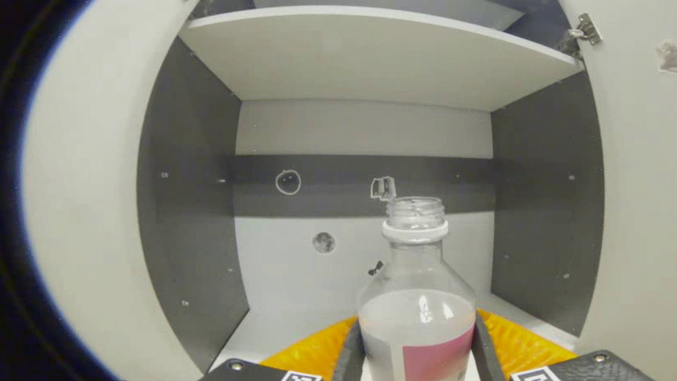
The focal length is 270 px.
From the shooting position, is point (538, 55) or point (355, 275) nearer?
point (538, 55)

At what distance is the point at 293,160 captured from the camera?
47.8 centimetres

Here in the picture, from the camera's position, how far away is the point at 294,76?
14.82 inches

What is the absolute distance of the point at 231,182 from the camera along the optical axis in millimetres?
466

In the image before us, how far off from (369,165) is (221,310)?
38.6 centimetres

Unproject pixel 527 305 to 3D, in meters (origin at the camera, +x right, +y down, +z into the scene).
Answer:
(0.330, 0.254, 0.355)

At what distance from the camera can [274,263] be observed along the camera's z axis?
472 mm

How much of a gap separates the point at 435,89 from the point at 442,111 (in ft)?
0.350

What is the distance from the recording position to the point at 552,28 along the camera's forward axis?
23.8cm

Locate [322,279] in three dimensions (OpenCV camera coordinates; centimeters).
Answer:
(-3.7, 18.6, 47.3)

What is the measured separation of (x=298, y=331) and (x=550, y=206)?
0.495m

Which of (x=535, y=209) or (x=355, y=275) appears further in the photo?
(x=355, y=275)

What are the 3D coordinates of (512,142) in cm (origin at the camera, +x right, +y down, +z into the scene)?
(32.5, -10.5, 41.6)

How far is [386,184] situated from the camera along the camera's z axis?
48.1cm

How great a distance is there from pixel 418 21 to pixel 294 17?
0.425 ft

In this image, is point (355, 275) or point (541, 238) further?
point (355, 275)

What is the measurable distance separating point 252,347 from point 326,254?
9.37 inches

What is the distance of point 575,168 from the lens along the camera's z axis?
259 mm

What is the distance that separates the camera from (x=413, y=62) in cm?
31.0

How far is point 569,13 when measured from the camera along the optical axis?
0.617 feet

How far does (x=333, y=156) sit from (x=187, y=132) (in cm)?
26.5

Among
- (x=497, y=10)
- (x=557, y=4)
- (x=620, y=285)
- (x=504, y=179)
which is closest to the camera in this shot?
(x=620, y=285)

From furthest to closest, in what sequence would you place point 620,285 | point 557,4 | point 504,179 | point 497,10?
point 504,179
point 497,10
point 557,4
point 620,285
